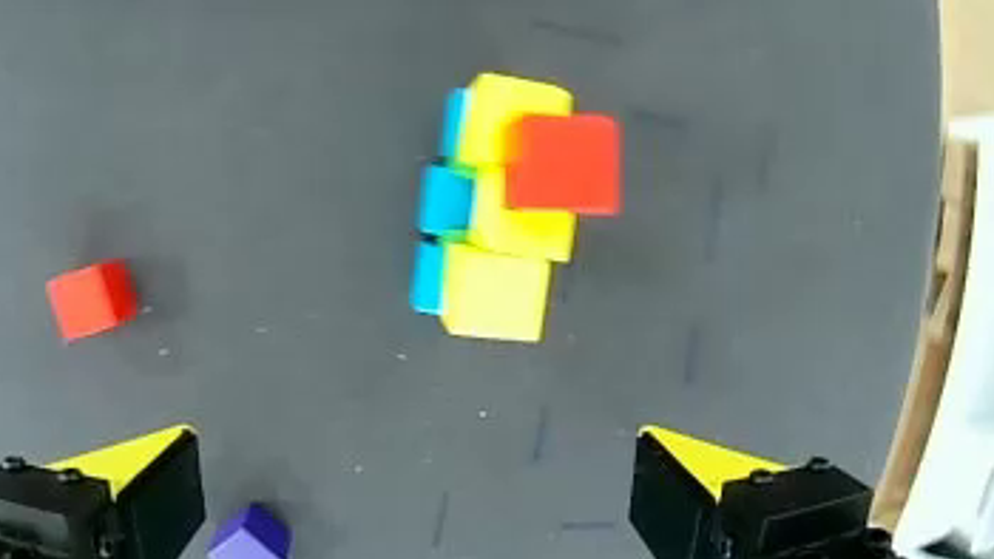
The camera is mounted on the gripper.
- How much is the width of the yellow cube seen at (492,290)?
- 1.4 inches
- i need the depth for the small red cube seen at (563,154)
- 7.0 inches
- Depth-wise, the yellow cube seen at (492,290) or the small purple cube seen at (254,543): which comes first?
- the yellow cube
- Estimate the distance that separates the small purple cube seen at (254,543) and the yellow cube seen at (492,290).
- 7.2 inches
